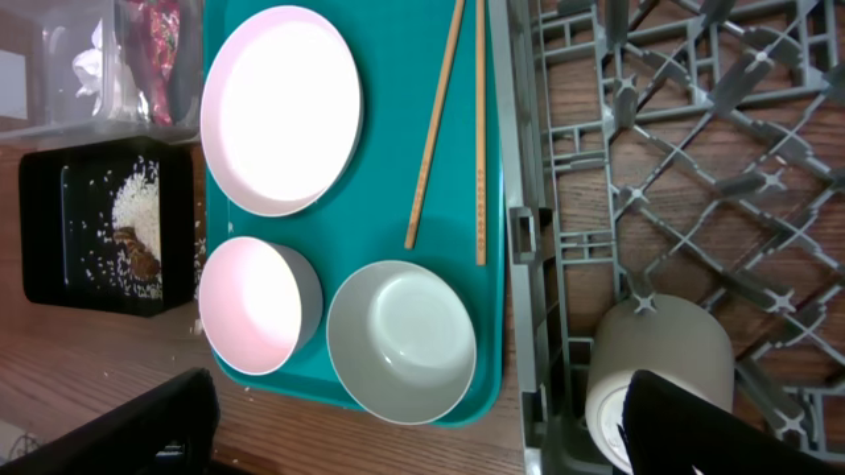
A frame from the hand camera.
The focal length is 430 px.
I'm trying to figure out which is farther from the gripper's fingertips, the bowl at x=400, y=330 or the smooth round pale-pink plate at x=283, y=104. Which is it? Return JSON.
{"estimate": "smooth round pale-pink plate"}

Are the robot's fingers to the right of the pegged grey plastic rack at x=808, y=61? Return JSON.
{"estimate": false}

Camera-relative depth: does the pegged grey plastic rack at x=808, y=61 move closer or farther to get to the smooth round pale-pink plate at x=283, y=104? Return JSON.
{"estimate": "farther"}

In the image, does the pegged grey plastic rack at x=808, y=61 appear up or down from the bowl at x=400, y=330? Return JSON.
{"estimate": "up"}

